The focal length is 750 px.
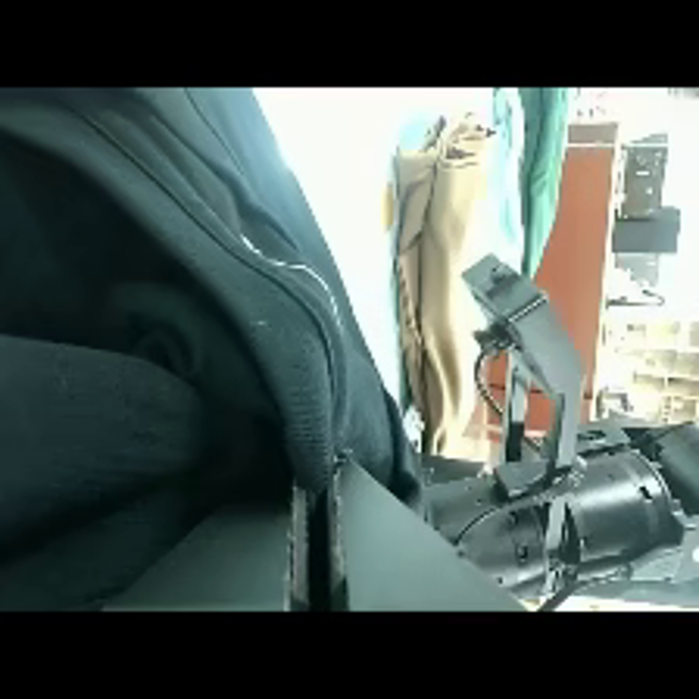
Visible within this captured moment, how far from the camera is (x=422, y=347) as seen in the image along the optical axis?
0.674m

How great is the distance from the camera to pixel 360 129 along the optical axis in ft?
1.724

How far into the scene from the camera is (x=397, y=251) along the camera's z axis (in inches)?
25.37

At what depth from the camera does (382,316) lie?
0.621 m

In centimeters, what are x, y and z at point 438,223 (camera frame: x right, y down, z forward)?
(9.5, -11.7, 63.3)

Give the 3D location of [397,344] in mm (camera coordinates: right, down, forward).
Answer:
(64, -15, 669)

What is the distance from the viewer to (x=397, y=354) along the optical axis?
0.671 meters

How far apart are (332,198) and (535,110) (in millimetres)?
864

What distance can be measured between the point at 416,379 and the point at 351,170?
242 mm

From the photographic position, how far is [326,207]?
1.576 ft

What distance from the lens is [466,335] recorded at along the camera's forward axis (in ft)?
2.255

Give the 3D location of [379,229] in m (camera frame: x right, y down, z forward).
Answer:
(0.042, -0.105, 0.592)

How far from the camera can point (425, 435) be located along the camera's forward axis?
28.03 inches

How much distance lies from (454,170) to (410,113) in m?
0.063

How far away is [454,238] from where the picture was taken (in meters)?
0.633
